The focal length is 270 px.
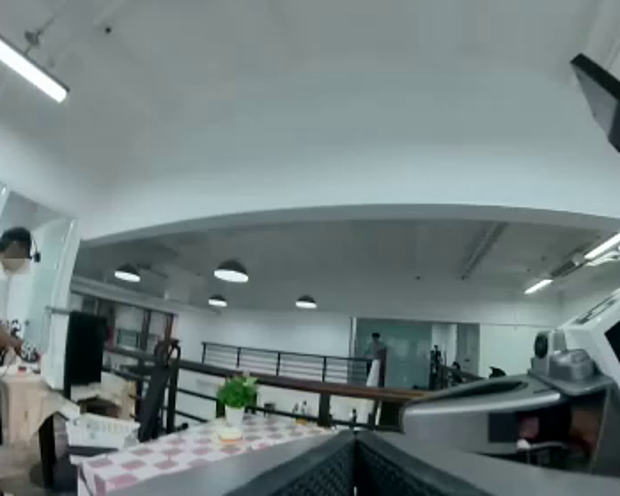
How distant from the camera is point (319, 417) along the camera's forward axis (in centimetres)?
142.0

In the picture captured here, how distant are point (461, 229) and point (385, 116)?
316.7cm

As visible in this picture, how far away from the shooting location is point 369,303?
6.70 m

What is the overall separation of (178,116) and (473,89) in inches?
124.64

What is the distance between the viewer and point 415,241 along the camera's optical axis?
16.626 feet

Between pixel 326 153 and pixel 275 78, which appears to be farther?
pixel 275 78

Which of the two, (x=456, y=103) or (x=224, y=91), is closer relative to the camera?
(x=456, y=103)

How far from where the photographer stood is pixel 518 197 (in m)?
1.43

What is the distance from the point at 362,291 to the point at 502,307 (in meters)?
3.71

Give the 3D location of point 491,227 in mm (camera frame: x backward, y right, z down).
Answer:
(-3904, 3000, -449)

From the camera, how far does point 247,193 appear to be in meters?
2.20

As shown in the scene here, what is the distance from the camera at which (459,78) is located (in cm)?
193.3

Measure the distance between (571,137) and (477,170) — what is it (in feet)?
2.97

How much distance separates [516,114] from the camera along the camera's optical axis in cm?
166.4

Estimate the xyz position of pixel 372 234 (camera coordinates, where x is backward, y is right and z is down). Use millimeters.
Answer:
(-5126, 1209, -278)

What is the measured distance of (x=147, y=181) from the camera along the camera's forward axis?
2889 millimetres

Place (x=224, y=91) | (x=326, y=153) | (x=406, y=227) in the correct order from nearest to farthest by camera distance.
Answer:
(x=326, y=153), (x=224, y=91), (x=406, y=227)

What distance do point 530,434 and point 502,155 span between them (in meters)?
2.06

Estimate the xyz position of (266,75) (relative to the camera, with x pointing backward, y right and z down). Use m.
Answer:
(-2.669, -0.482, -1.807)

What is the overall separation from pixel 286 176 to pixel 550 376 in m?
2.13

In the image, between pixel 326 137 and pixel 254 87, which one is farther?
pixel 254 87

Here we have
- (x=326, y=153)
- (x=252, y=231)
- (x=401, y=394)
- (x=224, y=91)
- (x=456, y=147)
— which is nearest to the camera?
(x=401, y=394)

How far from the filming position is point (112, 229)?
2857 millimetres
